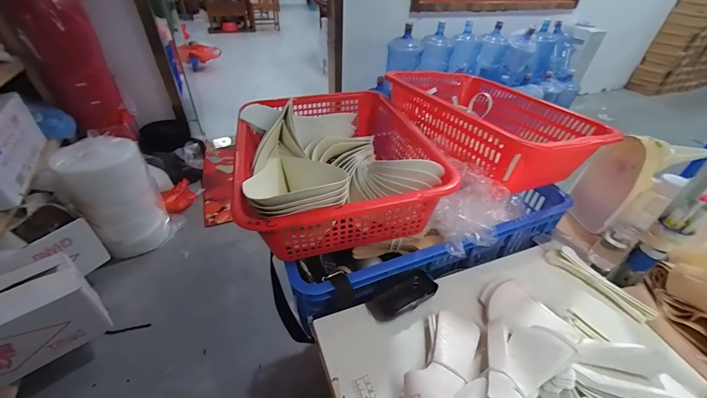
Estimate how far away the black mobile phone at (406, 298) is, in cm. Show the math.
Edge pixels: (371, 314), (429, 276)
Actual size across the line of sight ≈ 11.4 cm
Apparent size = √((429 − 371)² + (314 − 276)²) = 69 px
Focal length ≈ 300 px
Distance = focal length × actual size / apparent size = 300 × 11.4 / 69 = 49.6 cm
